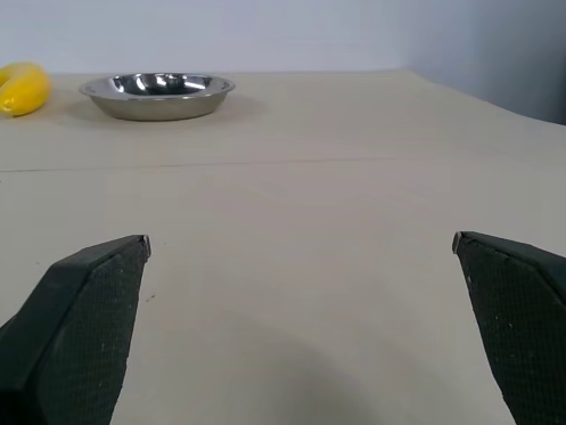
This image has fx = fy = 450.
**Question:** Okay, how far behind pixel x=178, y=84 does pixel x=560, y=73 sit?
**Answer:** about 339 mm

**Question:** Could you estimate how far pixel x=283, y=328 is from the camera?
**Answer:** about 156 mm

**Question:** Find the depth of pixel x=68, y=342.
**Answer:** about 64 mm

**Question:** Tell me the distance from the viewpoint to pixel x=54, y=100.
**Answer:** about 524 mm

